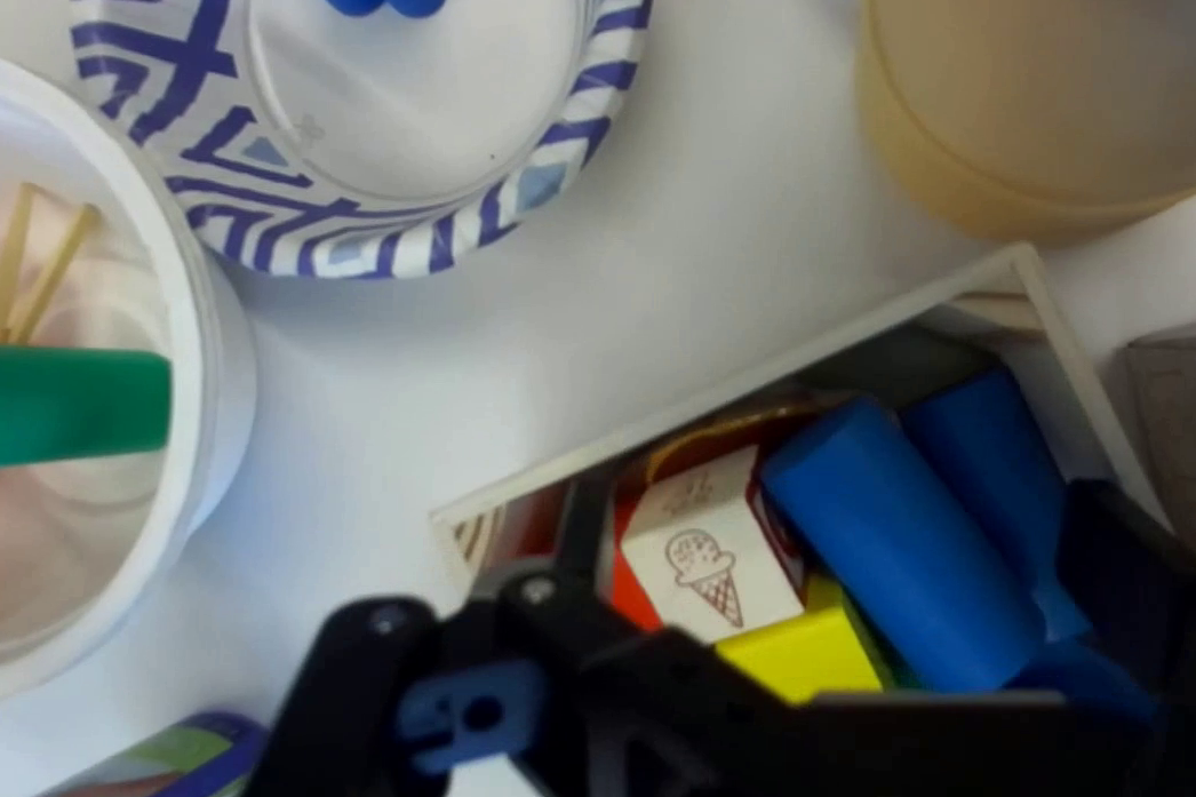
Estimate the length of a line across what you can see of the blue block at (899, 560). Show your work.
Real size ≈ 2.8 cm
Edge pixels: (853, 597), (964, 510)
Apparent size = √((964 − 853)² + (597 − 510)²) = 141 px
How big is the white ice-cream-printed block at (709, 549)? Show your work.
Real size ≈ 3.5 cm
Edge pixels: (680, 475), (742, 631)
Apparent size = √((742 − 680)² + (631 − 475)²) = 168 px
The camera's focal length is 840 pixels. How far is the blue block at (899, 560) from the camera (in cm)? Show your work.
Distance = focal length × real size ÷ apparent size = 840 × 2.8 ÷ 141 = 16.7 cm
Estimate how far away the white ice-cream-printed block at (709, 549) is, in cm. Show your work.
Distance = focal length × real size ÷ apparent size = 840 × 3.5 ÷ 168 = 17.5 cm
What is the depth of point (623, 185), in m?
0.228
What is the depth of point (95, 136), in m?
0.186
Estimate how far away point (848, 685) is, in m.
0.168
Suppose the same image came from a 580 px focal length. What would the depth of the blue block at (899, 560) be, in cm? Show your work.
Distance = focal length × real size ÷ apparent size = 580 × 2.8 ÷ 141 = 11.5 cm
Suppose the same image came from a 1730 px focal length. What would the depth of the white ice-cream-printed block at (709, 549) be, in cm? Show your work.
Distance = focal length × real size ÷ apparent size = 1730 × 3.5 ÷ 168 = 36.0 cm
